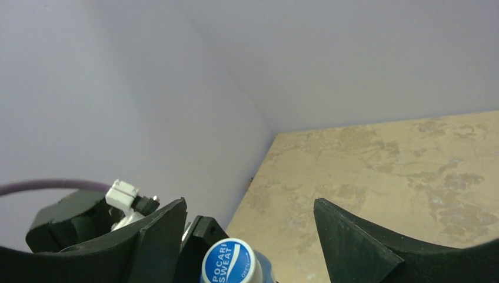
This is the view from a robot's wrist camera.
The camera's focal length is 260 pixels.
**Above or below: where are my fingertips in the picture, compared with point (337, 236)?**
above

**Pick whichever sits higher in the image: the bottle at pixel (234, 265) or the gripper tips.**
the gripper tips

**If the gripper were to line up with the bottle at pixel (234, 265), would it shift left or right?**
left

